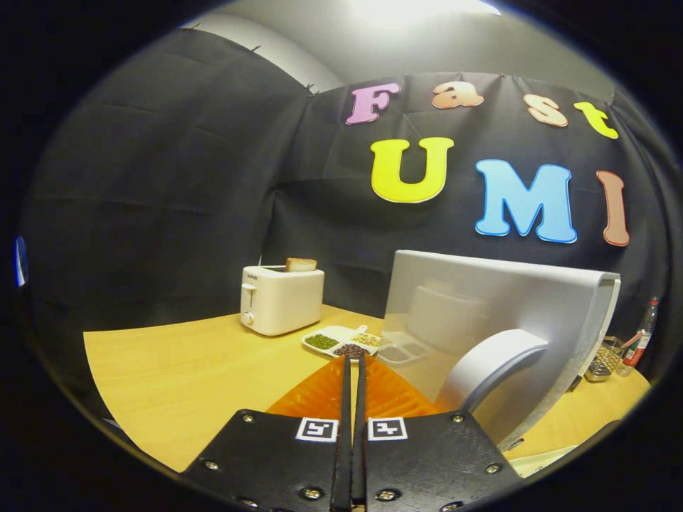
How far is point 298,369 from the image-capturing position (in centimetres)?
33.9

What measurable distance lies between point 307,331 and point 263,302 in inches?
5.67

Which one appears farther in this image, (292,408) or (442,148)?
(442,148)

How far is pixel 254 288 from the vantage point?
0.43 meters

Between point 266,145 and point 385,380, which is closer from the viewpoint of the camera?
point 385,380

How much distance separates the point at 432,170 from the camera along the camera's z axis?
68.5 cm

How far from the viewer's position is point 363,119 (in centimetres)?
85.8

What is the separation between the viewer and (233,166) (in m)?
0.79

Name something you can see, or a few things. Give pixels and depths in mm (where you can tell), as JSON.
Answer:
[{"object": "orange ribbed plate", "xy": [312, 399], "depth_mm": 89}, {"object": "glass container", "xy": [605, 360]}, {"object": "wooden table", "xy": [181, 370], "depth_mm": 269}, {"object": "bottle", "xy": [641, 343]}, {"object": "white toaster", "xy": [280, 300], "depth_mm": 450}]

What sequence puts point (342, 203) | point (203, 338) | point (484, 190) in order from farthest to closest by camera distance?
point (342, 203) → point (484, 190) → point (203, 338)

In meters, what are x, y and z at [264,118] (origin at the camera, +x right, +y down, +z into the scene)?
(-0.363, -0.718, 0.842)

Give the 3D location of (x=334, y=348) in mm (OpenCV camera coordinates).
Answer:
(-16, 200, 408)

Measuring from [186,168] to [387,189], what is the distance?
73.2cm

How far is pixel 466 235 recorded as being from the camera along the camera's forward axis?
61.9 cm

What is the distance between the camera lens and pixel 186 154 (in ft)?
2.06

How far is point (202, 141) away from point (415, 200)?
824 millimetres

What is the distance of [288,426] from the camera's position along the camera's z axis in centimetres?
6.1

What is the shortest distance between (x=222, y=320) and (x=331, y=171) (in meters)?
0.72
